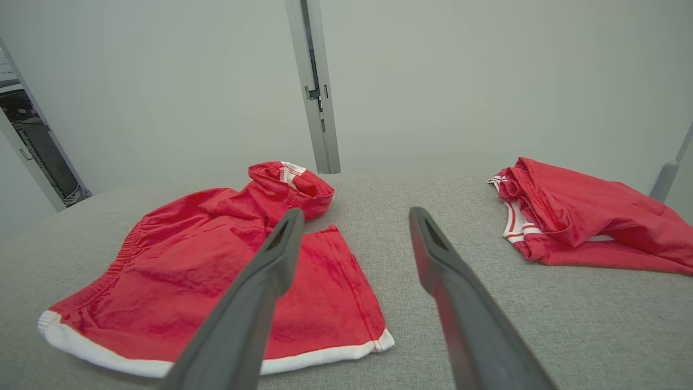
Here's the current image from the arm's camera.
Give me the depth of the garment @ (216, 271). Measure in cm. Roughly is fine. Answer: 27
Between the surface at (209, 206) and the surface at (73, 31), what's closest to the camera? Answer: surface at (209, 206)
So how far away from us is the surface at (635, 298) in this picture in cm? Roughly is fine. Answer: 22
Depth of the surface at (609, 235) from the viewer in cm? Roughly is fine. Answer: 28
